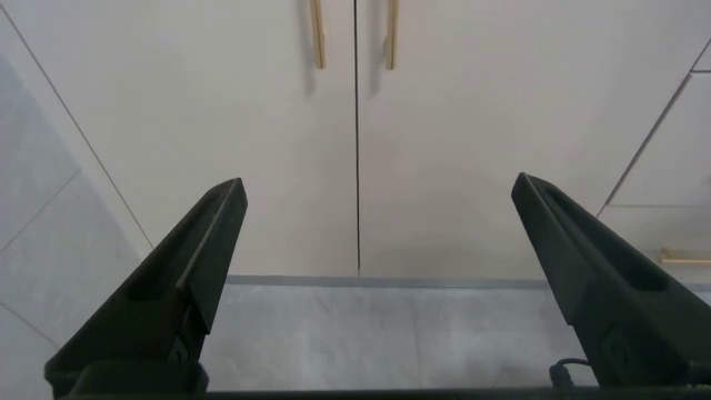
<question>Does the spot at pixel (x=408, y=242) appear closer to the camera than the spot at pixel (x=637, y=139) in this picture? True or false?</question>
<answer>False.</answer>
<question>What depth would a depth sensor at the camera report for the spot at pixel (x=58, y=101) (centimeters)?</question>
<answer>48.3 centimeters.</answer>
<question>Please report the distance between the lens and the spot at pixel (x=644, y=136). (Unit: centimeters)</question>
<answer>49.2 centimeters.</answer>
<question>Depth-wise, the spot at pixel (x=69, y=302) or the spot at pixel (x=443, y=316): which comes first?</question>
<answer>The spot at pixel (x=69, y=302).</answer>
